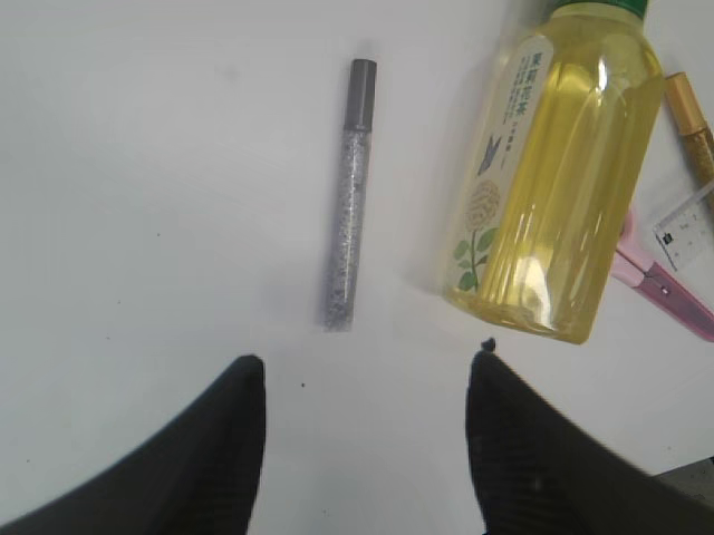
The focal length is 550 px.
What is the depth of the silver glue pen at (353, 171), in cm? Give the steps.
True size ≈ 12.8 cm
Opposite edges: (337, 331), (365, 59)
Size in pixels = √((365 - 337)² + (331 - 59)²) = 273 px
Depth = focal length × true size / size in pixels = 550 × 12.8 / 273 = 25.8 cm
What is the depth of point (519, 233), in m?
0.232
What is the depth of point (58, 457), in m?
0.252
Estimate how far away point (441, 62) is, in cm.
27.0
